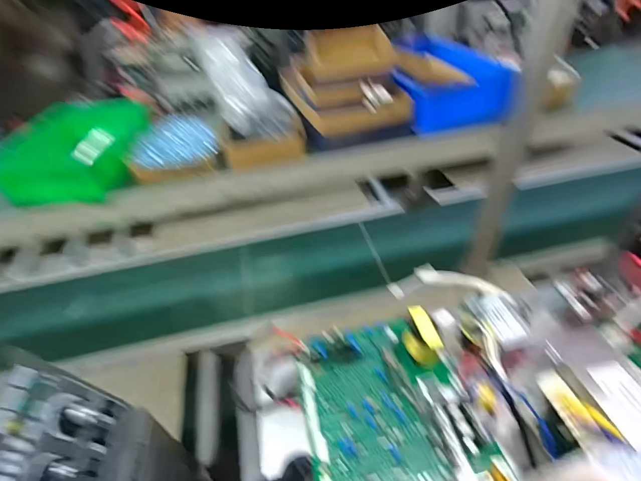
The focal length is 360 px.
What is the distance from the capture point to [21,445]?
302mm

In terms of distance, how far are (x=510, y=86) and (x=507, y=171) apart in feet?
0.518

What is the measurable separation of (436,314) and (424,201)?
82.3cm

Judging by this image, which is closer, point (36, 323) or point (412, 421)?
point (412, 421)

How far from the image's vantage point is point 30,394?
327 mm

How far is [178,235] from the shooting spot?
1.220 meters

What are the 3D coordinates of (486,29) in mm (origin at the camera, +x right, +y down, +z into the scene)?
(507, -643, 1092)

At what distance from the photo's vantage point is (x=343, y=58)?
0.683 meters

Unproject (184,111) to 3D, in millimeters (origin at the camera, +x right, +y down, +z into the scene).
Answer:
(-422, -401, 1111)

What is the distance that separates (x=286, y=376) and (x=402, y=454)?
14.7 cm

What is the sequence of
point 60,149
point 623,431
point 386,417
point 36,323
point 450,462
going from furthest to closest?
point 36,323 > point 60,149 > point 386,417 > point 450,462 > point 623,431

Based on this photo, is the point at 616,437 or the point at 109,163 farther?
the point at 109,163

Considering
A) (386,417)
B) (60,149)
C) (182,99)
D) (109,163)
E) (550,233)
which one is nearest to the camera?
(386,417)

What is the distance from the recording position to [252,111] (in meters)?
0.612

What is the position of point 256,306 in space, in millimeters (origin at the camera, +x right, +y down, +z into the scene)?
(-165, 171, 924)

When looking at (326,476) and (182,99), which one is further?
(182,99)

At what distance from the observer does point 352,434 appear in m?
0.362

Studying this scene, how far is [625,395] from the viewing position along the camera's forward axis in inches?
11.55

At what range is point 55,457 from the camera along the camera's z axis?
0.324 m

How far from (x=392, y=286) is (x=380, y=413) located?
214 millimetres

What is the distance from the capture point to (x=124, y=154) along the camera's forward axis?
60.8 cm

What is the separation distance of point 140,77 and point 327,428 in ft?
3.434

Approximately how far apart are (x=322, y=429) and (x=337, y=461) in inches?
1.28
